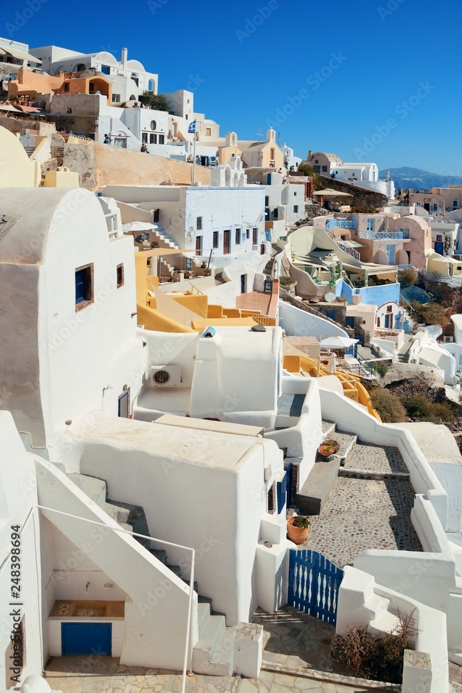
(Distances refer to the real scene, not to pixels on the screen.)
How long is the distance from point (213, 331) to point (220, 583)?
5.59 m

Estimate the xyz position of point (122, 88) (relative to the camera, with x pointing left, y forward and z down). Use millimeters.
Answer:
(9329, 52500, -22276)

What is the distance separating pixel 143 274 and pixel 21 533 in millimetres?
10956

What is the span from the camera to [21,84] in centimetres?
4453

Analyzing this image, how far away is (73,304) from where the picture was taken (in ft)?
31.2

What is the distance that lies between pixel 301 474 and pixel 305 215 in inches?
1689

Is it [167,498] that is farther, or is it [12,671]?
[167,498]

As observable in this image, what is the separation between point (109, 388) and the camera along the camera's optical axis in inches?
443

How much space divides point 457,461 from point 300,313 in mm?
18636

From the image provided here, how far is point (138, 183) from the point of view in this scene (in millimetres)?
32344

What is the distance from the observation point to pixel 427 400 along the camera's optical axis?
89.7 feet

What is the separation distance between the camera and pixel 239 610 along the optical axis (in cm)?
869

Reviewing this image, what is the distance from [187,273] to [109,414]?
1719 cm

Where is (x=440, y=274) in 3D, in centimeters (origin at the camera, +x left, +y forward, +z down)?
(-1694, 4909, -579)

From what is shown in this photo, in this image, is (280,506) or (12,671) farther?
(280,506)

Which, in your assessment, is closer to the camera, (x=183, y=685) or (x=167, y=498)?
(x=183, y=685)

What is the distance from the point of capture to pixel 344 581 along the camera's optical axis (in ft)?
28.5

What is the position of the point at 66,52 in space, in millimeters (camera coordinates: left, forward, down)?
(17046, 62875, -30403)

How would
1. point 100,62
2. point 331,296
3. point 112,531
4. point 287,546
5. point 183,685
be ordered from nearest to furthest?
point 183,685
point 112,531
point 287,546
point 331,296
point 100,62

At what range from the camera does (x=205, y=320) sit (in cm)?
1731

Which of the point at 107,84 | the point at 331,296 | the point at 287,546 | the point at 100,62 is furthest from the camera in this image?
the point at 100,62

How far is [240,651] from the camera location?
7754 mm

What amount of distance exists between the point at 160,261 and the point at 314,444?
52.3 ft
